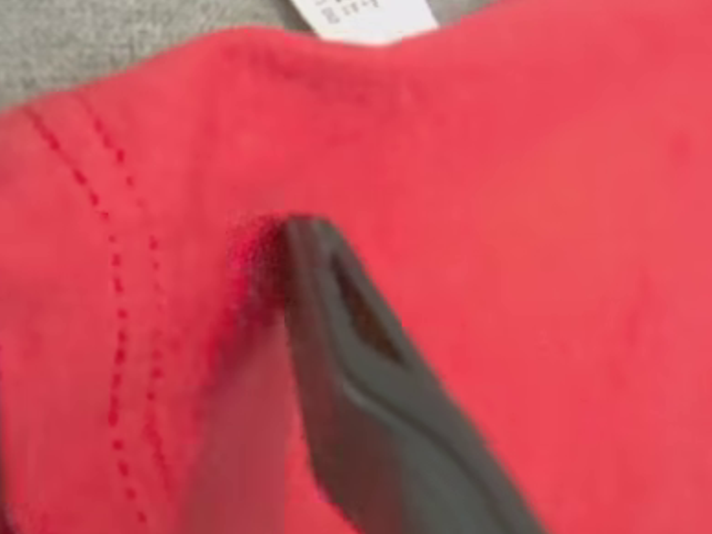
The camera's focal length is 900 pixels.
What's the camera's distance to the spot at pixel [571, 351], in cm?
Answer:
The depth is 14.6 centimetres.
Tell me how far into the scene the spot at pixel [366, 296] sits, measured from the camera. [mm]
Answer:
Somewhere near 97 millimetres.
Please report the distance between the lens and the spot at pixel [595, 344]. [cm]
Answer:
I'd say 15.0 centimetres.
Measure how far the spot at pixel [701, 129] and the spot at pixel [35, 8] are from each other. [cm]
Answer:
About 13.5 centimetres apart.
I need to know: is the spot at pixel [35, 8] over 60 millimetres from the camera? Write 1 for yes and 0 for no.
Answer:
1
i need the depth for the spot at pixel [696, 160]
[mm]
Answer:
Depth: 182 millimetres.
